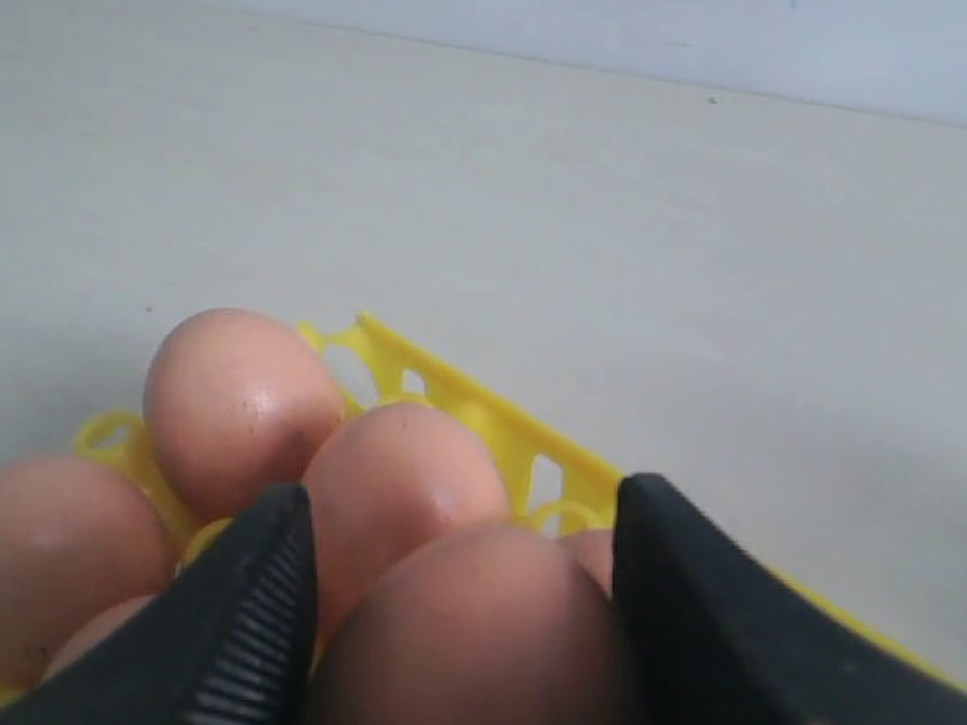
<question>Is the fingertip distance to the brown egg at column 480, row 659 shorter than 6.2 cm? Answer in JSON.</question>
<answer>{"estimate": true}</answer>
